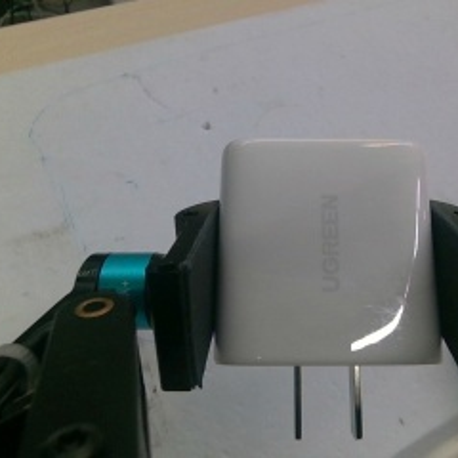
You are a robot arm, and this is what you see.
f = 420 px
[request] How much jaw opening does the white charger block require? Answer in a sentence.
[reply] The true width of the white charger block is 4.8 centimeters.
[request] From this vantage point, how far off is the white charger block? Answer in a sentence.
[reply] The camera depth at the white charger block is 9.0 centimeters.
